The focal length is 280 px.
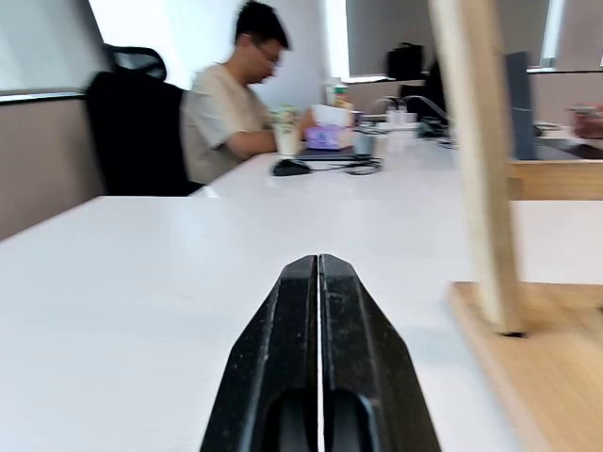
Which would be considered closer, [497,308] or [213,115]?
[497,308]

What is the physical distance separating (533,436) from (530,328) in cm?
8.0

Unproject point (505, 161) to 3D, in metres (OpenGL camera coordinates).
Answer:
(0.115, 0.049, -0.169)

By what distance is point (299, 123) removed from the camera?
0.909 meters

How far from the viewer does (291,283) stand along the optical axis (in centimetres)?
7.4

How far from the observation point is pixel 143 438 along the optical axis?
178 millimetres

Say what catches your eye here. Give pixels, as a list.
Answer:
- window (141,37)

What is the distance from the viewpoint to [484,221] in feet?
0.590

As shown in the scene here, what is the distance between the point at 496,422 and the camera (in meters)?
0.171

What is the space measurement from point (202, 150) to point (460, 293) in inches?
40.19

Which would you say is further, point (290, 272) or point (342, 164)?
point (342, 164)

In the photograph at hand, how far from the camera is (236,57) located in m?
1.012

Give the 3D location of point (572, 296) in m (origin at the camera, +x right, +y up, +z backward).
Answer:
(0.208, -0.041, -0.226)

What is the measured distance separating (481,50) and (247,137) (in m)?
0.894

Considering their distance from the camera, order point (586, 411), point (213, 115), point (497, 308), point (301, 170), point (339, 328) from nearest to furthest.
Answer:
point (339, 328), point (586, 411), point (497, 308), point (301, 170), point (213, 115)

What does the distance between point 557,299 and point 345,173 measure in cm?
55.2

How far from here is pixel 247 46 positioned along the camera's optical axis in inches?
38.94

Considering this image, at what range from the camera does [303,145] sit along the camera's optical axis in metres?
0.934
